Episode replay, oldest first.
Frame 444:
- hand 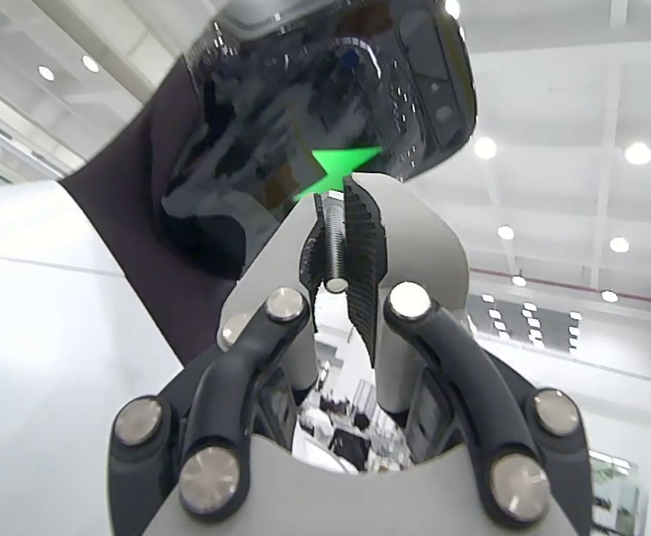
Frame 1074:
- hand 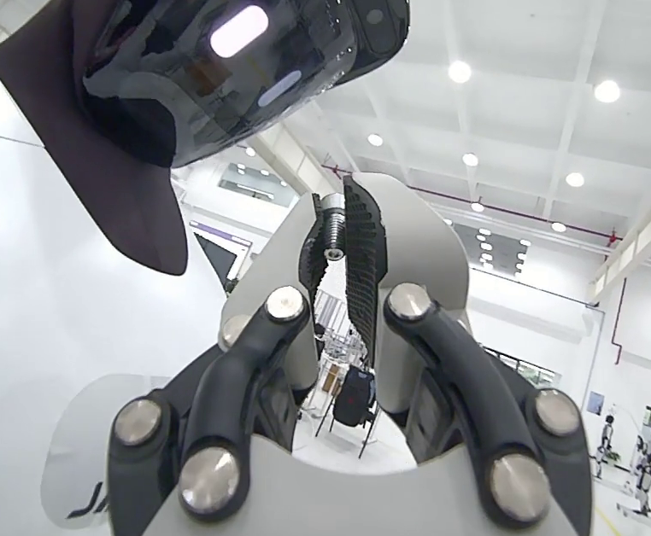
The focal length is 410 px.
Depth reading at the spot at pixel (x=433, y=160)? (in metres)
Roughly 7.25 meters.
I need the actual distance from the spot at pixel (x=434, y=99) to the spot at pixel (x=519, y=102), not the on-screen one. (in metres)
Roughly 1.27 meters.
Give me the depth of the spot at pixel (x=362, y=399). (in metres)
Roughly 4.24 meters.
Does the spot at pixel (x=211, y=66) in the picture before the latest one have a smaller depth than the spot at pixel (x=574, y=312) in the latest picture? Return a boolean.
True
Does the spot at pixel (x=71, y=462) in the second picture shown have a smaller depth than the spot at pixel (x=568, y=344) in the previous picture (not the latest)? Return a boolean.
True
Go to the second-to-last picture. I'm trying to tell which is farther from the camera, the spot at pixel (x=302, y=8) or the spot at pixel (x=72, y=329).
The spot at pixel (x=302, y=8).
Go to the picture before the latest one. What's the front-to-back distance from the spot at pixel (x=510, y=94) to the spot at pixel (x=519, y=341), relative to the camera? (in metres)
Roughly 2.67 meters.
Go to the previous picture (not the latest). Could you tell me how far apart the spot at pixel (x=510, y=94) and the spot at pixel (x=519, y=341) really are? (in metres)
Roughly 4.57 meters.
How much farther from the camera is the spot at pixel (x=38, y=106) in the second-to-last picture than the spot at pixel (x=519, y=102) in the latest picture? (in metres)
1.40 meters.
